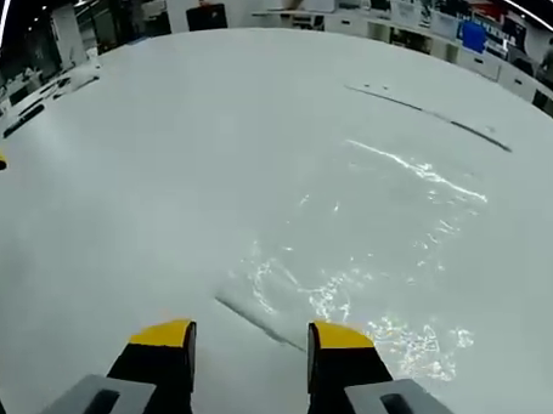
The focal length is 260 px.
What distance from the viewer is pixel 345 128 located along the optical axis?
28.6cm

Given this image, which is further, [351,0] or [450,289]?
[351,0]

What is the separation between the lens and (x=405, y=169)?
0.233 meters

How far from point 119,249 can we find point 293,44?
71.2 cm

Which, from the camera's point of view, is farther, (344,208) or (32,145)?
(32,145)

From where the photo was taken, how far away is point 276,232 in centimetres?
18.5

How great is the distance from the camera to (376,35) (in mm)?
1711

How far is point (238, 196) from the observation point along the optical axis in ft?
0.693

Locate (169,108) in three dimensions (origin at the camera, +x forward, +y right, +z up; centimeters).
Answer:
(34.3, -15.9, 14.9)

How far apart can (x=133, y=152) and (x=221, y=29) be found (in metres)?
1.058

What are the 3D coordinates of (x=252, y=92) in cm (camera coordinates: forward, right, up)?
(36.5, -3.4, 17.5)

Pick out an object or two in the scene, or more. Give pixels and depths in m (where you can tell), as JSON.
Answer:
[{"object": "white table", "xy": [127, 156], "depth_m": 0.261}, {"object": "clear resealable bag", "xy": [371, 240]}]

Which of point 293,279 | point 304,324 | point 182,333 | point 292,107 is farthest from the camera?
point 292,107

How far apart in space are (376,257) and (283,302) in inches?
2.81

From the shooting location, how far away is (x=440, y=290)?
0.146 meters

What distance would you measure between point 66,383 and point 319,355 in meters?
0.163

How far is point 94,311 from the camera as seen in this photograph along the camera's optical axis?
5.30 inches

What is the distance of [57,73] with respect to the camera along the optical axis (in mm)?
3015
